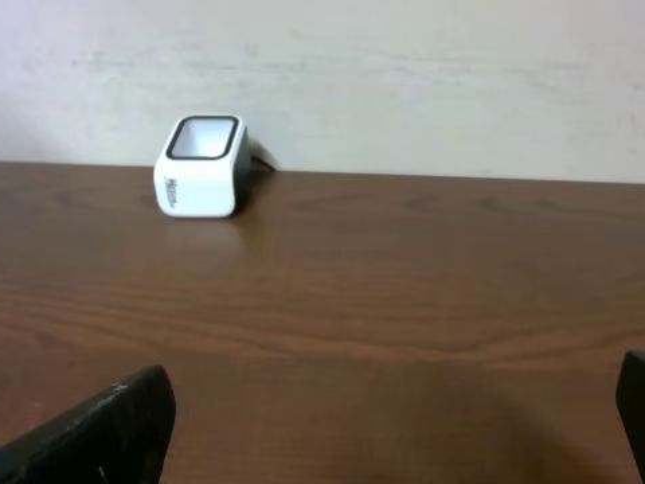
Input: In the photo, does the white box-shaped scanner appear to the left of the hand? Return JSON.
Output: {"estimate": true}
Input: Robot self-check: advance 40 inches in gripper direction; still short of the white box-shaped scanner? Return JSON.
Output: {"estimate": false}
